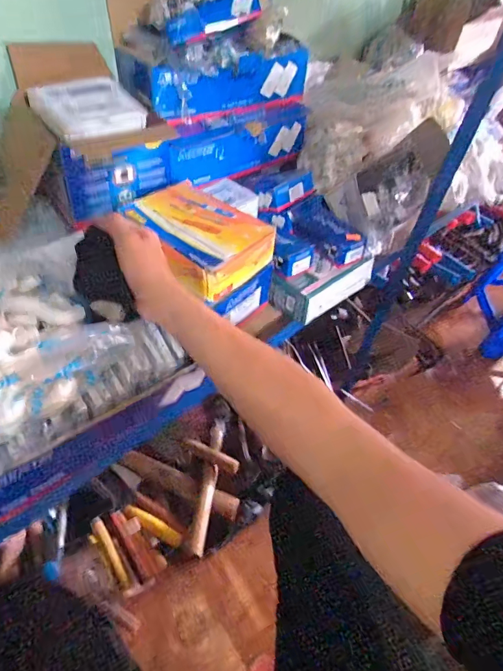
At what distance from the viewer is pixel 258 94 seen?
70.1cm

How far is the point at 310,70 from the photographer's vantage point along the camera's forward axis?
0.945 m

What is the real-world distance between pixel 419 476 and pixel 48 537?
30.77 inches

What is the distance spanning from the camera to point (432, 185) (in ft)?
2.206

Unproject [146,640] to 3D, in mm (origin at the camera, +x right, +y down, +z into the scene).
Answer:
(-232, 674, 887)

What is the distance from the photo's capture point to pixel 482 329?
5.319ft

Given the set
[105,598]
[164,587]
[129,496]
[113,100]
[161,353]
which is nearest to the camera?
[161,353]

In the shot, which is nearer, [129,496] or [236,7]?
[236,7]

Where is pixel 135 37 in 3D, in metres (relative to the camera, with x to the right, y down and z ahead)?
(-0.187, -0.479, 0.649)

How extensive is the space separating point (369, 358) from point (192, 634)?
88.6 centimetres

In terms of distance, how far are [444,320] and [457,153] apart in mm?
1181

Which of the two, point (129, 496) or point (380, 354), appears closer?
point (129, 496)

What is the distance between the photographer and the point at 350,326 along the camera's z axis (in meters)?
1.264

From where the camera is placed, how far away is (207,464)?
91.9 cm

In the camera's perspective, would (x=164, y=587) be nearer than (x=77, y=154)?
No

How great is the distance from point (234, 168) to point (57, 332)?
0.435 m

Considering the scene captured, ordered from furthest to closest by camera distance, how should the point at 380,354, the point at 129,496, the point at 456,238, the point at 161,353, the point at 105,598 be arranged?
the point at 456,238
the point at 380,354
the point at 129,496
the point at 105,598
the point at 161,353

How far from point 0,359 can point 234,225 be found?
12.25 inches

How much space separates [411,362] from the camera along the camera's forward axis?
1.329 meters

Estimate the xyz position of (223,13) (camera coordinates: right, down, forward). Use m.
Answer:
(-0.041, -0.476, 0.598)

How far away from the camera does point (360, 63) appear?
3.376 ft

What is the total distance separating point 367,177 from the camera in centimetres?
72.2

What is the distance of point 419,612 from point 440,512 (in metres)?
0.071
